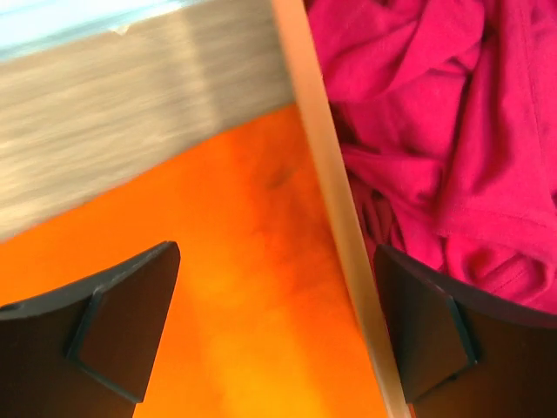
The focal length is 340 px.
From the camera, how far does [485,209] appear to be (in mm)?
178

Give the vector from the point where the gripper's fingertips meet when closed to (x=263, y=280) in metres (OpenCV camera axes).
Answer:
(-0.011, 0.041, 0.129)

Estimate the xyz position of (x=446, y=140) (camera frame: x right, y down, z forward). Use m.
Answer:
(0.090, -0.037, 0.182)

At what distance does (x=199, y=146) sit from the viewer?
265mm

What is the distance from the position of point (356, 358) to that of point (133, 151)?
0.243m

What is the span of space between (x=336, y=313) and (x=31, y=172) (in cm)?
26.3

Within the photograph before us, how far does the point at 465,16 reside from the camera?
0.171 m

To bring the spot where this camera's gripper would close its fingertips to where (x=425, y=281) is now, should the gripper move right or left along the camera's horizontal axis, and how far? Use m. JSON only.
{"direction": "right", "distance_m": 0.044}

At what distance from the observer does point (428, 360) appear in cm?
9.4

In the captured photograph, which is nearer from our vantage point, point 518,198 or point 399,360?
point 399,360

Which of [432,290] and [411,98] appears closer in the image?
[432,290]

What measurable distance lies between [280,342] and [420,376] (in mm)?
194

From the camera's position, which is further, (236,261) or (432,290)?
(236,261)

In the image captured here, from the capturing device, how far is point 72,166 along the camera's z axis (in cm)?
26.3

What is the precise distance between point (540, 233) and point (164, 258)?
188 mm

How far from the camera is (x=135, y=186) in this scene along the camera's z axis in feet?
0.879

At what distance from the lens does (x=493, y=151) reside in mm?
172

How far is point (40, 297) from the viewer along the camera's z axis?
0.081 m

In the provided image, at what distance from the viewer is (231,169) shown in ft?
0.882

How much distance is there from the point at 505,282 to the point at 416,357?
12.6cm

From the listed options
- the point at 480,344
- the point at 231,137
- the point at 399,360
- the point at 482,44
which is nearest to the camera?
the point at 480,344

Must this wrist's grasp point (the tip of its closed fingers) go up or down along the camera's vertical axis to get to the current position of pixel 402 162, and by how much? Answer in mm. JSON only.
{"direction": "up", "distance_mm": 43}

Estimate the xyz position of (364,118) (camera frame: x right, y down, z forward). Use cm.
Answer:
(4.8, -5.1, 19.3)

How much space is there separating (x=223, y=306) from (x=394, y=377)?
0.185 m

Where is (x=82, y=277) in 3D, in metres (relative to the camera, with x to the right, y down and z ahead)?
(-0.159, 0.055, 0.272)

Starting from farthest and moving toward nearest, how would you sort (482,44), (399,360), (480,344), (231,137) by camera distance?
1. (231,137)
2. (482,44)
3. (399,360)
4. (480,344)

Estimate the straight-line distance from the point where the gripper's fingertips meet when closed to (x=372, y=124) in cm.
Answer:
9.7
